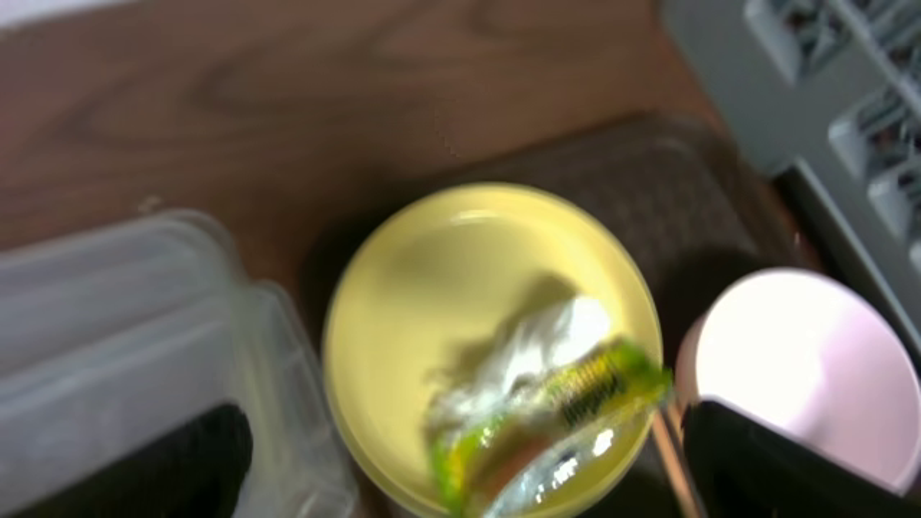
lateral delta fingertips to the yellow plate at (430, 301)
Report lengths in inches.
Left: 0.8 in
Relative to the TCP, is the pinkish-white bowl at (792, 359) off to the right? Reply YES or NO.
YES
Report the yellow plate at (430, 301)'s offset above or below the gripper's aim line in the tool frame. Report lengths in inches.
Down: 2.9 in
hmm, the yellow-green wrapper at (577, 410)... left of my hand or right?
Right
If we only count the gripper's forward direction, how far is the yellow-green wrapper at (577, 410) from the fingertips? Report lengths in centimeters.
Around 11.6 cm
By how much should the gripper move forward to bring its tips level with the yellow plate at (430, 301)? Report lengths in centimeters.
Around 17.0 cm
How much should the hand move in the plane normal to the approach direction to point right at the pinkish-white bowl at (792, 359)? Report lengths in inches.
Right: 7.7 in, down: 4.0 in
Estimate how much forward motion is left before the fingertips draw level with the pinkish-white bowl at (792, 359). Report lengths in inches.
Around 5.9 in
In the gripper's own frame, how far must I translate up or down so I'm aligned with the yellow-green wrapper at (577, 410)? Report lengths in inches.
Down: 4.2 in
